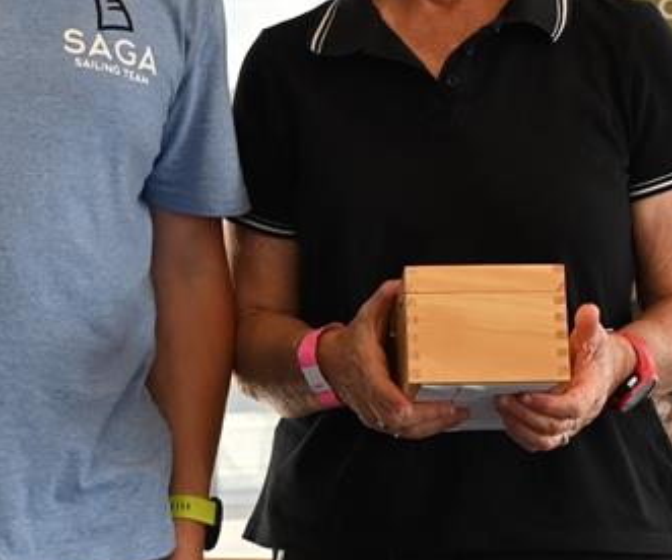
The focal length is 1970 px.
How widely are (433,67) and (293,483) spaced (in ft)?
1.40

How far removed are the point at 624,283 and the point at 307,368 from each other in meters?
0.33

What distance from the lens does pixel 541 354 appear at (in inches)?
67.5

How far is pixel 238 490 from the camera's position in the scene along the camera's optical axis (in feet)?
14.7

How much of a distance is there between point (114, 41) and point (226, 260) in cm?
29

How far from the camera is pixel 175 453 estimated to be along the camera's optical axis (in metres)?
1.88

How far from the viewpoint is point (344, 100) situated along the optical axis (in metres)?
1.93

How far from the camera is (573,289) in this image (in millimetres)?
1881

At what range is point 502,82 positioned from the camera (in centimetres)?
189

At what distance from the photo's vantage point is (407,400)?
177 cm

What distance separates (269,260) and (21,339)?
37cm

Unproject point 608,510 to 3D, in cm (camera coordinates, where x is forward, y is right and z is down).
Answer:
(184, 25, 21)

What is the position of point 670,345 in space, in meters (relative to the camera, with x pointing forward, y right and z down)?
(1.86, 0.31, 0.06)

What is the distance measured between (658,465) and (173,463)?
0.46 metres

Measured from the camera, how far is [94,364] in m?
1.73

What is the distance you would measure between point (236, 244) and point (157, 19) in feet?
0.98

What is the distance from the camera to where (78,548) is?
171 centimetres

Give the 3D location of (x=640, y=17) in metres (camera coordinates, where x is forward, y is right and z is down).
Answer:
(1.94, 0.30, -0.26)
